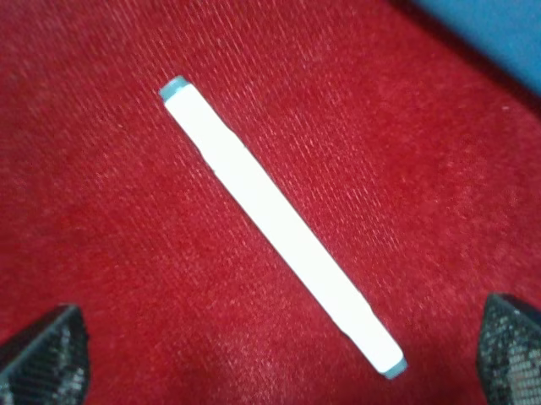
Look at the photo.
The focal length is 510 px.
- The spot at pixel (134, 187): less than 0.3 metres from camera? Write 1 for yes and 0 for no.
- 1
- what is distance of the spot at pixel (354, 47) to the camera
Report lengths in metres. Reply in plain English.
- Seen from the camera, the spot at pixel (354, 47) lies at a depth of 0.21 metres.
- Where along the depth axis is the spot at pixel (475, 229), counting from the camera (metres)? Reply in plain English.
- The distance from the camera to the spot at pixel (475, 229) is 0.22 metres.
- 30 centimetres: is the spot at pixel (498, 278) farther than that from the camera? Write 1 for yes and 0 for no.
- 0
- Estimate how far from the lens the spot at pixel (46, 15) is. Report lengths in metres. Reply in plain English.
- Looking through the camera, the spot at pixel (46, 15) is about 0.20 metres away.
